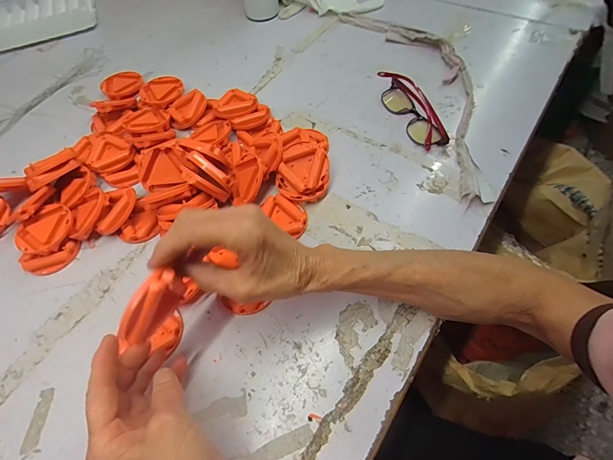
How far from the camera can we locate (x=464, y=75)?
0.482 meters

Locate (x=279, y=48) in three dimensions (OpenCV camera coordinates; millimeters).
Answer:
(-47, -317, 578)

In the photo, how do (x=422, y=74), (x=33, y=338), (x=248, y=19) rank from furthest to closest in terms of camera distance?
1. (x=248, y=19)
2. (x=422, y=74)
3. (x=33, y=338)

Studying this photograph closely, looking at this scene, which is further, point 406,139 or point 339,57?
point 339,57

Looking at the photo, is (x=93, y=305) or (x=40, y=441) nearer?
(x=40, y=441)

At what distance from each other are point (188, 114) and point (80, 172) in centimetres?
15.9

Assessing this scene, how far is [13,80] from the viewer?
583 mm

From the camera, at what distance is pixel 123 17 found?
2.182 feet

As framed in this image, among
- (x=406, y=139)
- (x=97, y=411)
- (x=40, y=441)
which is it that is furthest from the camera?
(x=406, y=139)

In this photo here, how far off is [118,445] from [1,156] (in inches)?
19.32

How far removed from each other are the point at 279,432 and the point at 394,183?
0.958 ft

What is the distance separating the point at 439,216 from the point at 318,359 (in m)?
0.206

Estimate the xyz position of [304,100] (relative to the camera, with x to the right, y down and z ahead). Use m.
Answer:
(-0.004, -0.197, 0.502)

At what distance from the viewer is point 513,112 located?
1.869ft

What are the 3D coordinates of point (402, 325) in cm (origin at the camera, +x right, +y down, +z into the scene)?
(9.2, 9.2, 31.8)

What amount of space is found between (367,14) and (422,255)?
52.1cm

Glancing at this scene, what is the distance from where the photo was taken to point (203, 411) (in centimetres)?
29.0

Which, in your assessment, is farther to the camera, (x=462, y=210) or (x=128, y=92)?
(x=128, y=92)

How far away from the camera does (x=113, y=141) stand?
455 millimetres

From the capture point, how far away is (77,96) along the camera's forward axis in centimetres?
54.8

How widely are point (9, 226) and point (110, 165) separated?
5.48 inches

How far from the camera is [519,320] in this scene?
293mm

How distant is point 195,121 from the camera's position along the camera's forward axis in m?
0.471
